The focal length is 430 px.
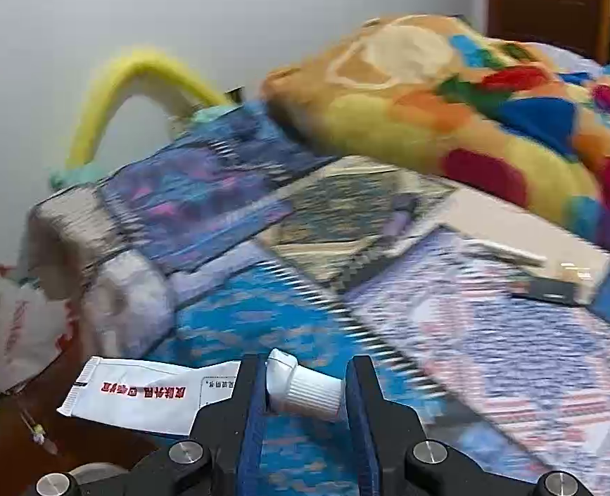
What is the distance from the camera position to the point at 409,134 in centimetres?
62.1

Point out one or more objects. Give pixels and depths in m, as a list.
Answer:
- blue patterned patchwork bedspread (489, 354): 0.342 m

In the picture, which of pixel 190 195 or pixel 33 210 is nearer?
pixel 190 195

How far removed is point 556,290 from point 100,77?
123.4cm

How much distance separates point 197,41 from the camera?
128.6cm

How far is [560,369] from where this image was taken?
31.8 cm

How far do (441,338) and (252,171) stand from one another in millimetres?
330

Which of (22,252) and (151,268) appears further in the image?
(22,252)

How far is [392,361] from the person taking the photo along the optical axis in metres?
0.35

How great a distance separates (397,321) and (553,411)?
163mm

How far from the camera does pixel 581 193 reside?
488 millimetres

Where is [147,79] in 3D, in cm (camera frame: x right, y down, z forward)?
(-47.7, -51.6, 119.4)

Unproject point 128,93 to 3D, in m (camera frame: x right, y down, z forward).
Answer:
(-0.529, -0.469, 1.176)

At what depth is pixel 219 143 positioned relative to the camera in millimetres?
678

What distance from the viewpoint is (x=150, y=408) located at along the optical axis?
127 millimetres

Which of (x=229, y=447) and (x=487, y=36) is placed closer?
(x=229, y=447)

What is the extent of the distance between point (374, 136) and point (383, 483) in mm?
631

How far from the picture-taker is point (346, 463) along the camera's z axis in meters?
0.33
